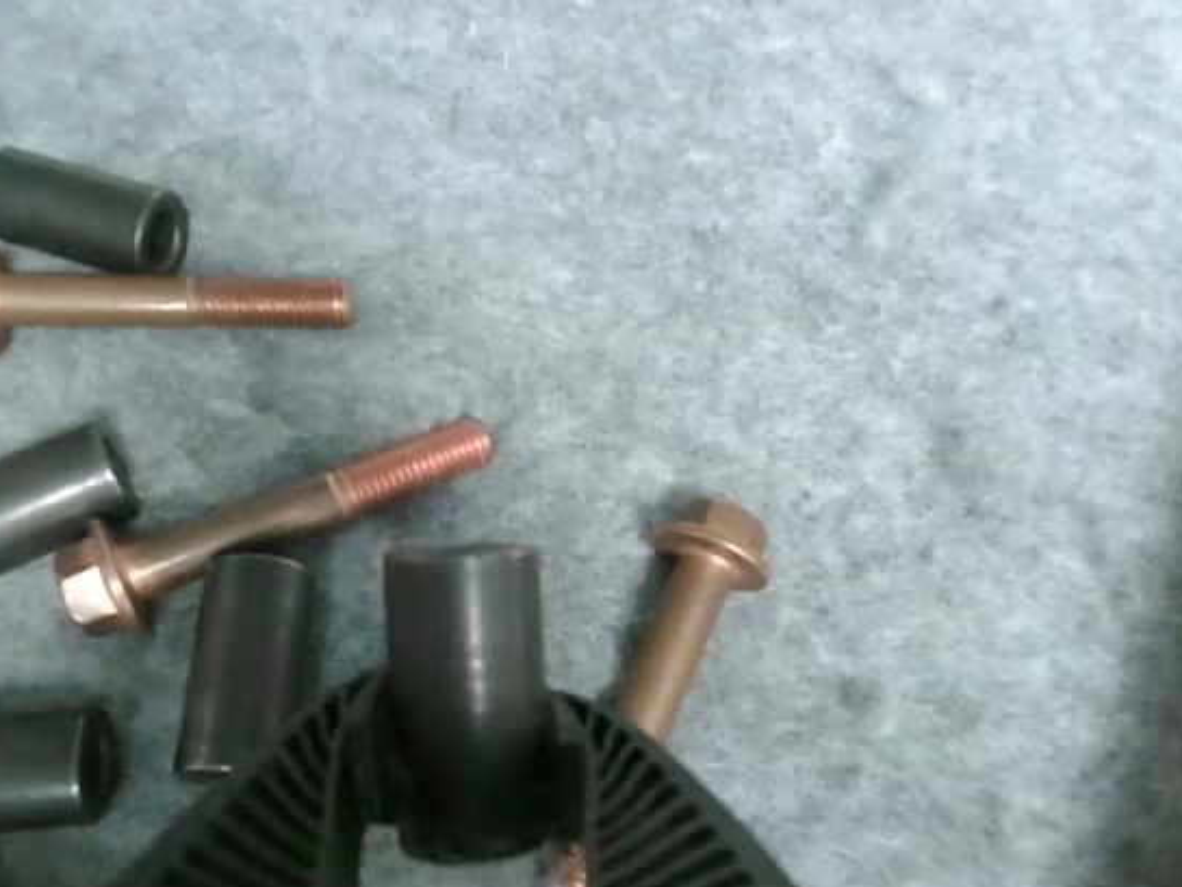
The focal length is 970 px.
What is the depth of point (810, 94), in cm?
21.5
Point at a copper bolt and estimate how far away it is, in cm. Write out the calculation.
Position in the image: (111, 580)
Endpoints: (59, 591), (437, 485)
Span in the image = √((437 − 59)² + (591 − 485)²) = 393 px
True span ≈ 6.2 cm
Distance from the camera = focal length × true span ÷ span in the image = 970 × 6.2 ÷ 393 = 15.3 cm
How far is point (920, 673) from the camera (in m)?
0.163
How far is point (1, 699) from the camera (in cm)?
15.5
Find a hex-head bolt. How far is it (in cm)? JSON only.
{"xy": [718, 541], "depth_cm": 15.5}
